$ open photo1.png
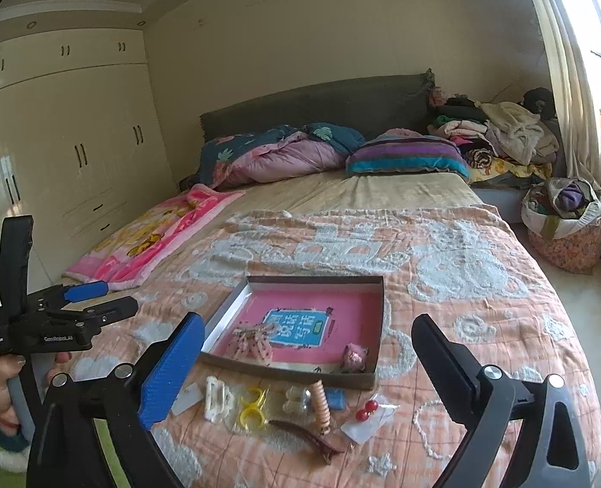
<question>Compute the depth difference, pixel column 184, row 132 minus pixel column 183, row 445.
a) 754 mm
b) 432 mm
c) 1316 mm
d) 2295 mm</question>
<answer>d)</answer>
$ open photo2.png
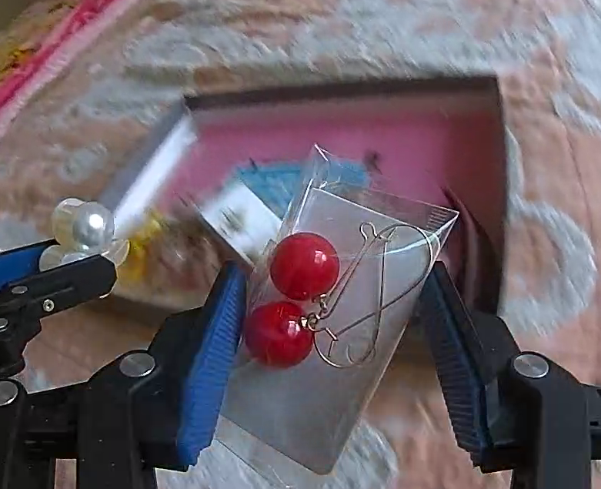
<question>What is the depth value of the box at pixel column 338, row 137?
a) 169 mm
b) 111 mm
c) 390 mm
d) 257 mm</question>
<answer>c)</answer>
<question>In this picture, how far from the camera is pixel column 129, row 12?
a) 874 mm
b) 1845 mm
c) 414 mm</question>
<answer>a)</answer>
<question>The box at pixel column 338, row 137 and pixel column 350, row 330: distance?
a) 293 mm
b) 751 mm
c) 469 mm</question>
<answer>a)</answer>
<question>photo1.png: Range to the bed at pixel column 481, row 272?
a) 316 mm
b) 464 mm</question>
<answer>b)</answer>
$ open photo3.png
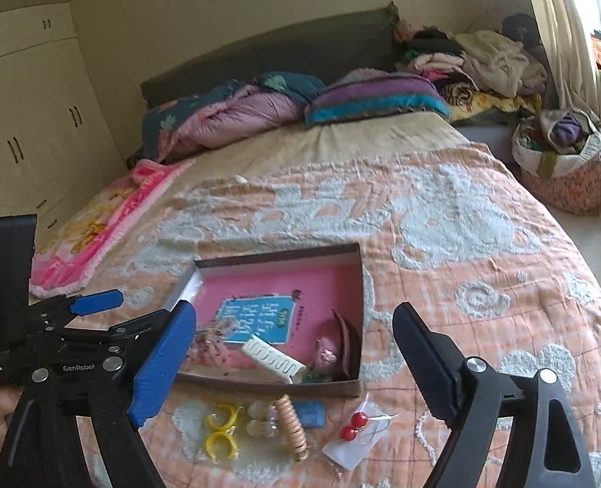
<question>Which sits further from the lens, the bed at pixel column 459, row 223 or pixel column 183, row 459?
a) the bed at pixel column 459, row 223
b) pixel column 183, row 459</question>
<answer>a)</answer>
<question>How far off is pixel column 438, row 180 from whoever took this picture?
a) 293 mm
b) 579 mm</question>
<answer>b)</answer>
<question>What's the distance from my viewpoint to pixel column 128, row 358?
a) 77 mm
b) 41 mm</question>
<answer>a)</answer>
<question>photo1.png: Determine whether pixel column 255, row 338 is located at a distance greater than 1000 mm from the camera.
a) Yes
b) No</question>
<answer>b)</answer>
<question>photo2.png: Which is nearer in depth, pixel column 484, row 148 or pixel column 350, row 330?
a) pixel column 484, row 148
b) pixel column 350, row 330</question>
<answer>b)</answer>
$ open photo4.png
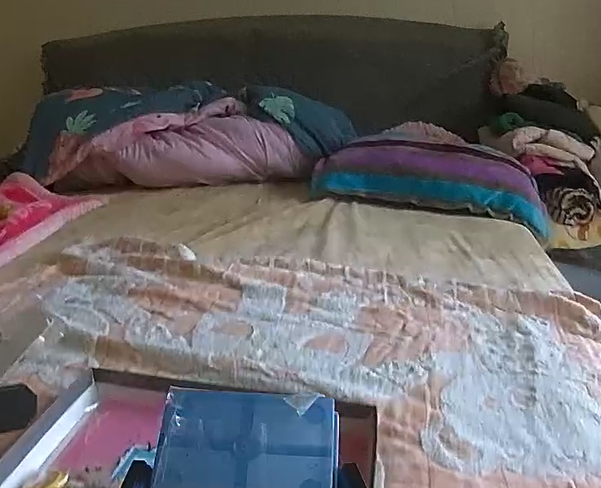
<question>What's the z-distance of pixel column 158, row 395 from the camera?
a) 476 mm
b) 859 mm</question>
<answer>a)</answer>
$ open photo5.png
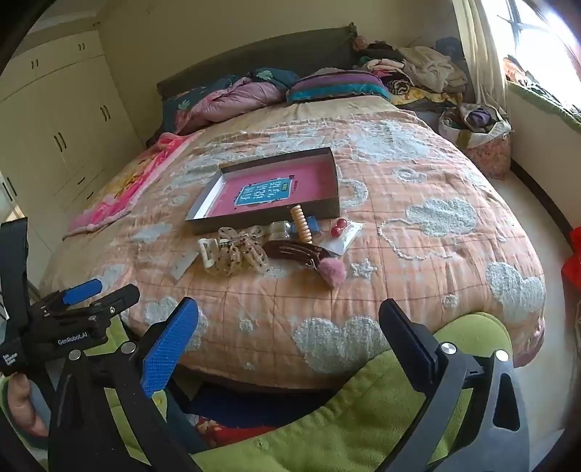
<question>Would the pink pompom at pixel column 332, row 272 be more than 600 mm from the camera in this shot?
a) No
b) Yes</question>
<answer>a)</answer>
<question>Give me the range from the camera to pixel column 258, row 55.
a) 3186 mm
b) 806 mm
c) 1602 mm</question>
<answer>c)</answer>
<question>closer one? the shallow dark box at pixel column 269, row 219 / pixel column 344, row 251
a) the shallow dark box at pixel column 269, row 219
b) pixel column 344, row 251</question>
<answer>b)</answer>
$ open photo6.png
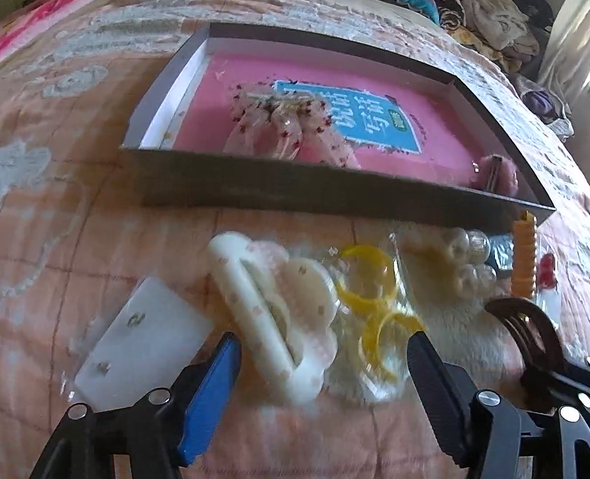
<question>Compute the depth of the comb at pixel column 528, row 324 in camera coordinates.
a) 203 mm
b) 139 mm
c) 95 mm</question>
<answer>b)</answer>
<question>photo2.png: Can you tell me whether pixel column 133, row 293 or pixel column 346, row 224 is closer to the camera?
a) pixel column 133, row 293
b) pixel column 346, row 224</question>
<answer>b)</answer>
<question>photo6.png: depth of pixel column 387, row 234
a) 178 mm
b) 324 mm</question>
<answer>a)</answer>
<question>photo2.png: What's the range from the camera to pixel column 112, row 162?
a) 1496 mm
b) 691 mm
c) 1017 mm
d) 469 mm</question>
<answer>d)</answer>
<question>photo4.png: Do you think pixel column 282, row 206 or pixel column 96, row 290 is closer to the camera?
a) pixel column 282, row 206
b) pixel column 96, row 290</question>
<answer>b)</answer>
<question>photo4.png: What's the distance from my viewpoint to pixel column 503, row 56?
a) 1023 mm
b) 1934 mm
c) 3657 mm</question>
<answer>b)</answer>
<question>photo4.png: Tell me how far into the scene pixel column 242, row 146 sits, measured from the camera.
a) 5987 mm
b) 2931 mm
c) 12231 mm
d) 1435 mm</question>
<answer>d)</answer>
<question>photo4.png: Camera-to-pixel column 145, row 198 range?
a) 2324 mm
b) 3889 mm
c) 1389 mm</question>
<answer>c)</answer>
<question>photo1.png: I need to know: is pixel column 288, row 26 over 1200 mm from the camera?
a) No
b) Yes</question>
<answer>b)</answer>
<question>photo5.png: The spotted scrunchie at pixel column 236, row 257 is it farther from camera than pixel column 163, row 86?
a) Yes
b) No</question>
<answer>b)</answer>
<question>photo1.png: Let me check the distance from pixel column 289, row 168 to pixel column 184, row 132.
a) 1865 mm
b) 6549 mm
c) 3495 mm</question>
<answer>a)</answer>
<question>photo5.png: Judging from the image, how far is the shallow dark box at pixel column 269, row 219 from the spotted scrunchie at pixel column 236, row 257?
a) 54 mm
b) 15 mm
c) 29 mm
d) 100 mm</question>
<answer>d)</answer>
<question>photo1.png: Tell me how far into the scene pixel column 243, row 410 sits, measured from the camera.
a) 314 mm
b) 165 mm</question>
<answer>a)</answer>
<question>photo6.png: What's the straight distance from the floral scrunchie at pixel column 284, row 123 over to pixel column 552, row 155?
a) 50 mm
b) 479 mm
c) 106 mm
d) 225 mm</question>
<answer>b)</answer>
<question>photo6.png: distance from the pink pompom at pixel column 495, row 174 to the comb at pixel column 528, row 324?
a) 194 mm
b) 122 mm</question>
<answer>b)</answer>
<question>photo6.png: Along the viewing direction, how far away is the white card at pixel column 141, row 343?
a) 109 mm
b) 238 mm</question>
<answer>a)</answer>
